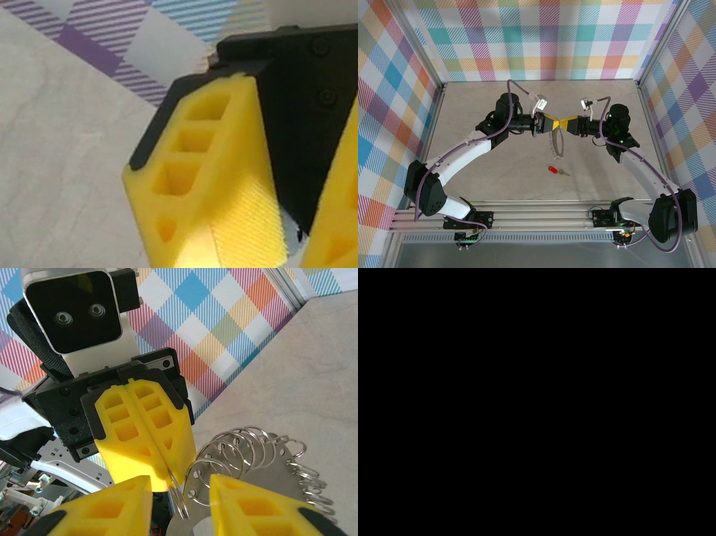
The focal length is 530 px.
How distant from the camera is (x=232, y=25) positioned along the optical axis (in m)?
0.657

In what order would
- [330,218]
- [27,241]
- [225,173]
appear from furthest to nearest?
1. [27,241]
2. [225,173]
3. [330,218]

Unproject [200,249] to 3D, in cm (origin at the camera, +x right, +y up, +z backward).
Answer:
(0.4, -2.4, -11.0)

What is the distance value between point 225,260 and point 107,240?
0.381m

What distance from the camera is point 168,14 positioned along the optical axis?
2.219ft

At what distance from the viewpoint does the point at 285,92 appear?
154mm

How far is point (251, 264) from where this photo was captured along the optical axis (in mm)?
133

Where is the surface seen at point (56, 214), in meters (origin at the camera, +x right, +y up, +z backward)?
(-0.107, -0.071, -0.481)

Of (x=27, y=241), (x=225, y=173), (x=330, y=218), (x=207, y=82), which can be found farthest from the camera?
(x=27, y=241)

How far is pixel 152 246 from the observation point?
0.108 metres

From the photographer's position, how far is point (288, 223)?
0.156 meters

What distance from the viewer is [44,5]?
0.726 m

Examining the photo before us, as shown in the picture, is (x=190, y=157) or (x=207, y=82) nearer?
(x=190, y=157)

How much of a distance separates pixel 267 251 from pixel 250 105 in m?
0.040

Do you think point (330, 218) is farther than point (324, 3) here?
No

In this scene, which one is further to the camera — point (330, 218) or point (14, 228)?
point (14, 228)

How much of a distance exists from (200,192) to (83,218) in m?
0.393

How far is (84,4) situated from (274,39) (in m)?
0.592

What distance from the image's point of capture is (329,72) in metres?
0.146

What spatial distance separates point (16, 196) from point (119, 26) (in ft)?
1.012

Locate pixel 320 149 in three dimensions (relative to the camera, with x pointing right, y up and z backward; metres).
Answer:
(0.043, -0.005, -0.159)

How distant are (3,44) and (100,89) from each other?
11.6cm

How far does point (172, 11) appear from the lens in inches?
26.47
